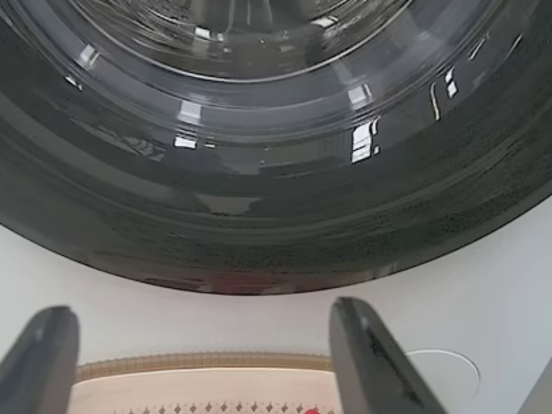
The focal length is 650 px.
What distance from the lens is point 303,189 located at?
1.286 feet

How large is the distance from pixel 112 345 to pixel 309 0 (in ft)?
0.964

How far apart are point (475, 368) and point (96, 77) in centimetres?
38.3

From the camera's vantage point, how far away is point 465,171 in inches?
15.19

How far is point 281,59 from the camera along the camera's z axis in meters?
0.390

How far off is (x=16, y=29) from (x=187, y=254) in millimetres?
164

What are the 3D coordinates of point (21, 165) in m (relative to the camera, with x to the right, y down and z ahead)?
(-0.145, -0.024, 0.362)

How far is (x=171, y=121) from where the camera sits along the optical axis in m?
0.397

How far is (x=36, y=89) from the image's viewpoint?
14.09 inches

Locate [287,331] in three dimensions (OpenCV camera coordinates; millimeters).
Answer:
(8, 96, 501)

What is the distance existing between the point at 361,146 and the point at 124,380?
24.0cm

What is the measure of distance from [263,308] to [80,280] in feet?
0.442

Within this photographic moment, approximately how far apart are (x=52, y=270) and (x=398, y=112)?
0.832 ft

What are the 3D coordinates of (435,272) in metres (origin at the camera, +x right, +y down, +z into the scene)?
(0.114, 0.048, 0.479)

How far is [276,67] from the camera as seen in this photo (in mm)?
392

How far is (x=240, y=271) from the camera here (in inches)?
16.15

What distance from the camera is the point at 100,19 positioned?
1.197ft

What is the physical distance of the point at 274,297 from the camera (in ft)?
1.575
